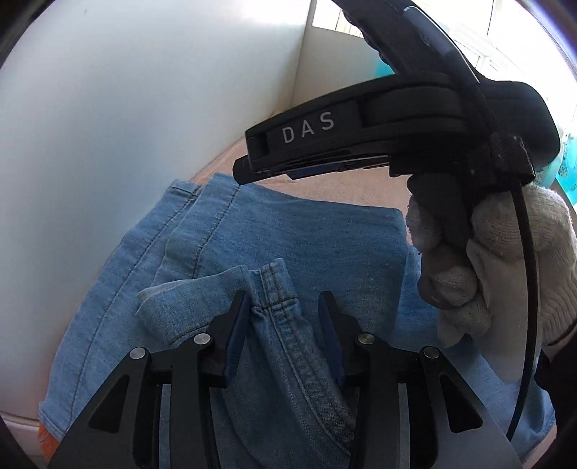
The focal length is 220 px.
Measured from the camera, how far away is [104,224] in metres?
0.12

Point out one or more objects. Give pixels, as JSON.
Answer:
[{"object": "peach blanket", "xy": [325, 184]}]

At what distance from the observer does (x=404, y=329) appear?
0.385ft

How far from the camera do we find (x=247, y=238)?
157 mm

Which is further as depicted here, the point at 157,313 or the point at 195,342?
the point at 157,313

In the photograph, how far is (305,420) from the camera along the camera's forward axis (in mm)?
79

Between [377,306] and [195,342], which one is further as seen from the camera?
[377,306]

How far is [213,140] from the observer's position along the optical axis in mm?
211

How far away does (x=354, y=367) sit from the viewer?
64 millimetres

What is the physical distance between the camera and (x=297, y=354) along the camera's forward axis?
0.328 ft

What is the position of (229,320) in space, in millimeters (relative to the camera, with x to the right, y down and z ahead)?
(-24, 35, 89)

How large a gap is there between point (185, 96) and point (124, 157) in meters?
0.07

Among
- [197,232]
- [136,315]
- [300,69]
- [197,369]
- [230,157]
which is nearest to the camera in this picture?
[197,369]

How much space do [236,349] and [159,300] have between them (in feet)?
0.19

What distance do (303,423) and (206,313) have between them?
0.08 metres

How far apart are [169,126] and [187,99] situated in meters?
0.03

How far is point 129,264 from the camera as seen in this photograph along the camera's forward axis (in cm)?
13.3

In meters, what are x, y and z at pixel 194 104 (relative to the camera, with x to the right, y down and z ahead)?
(-0.077, -0.116, 0.153)
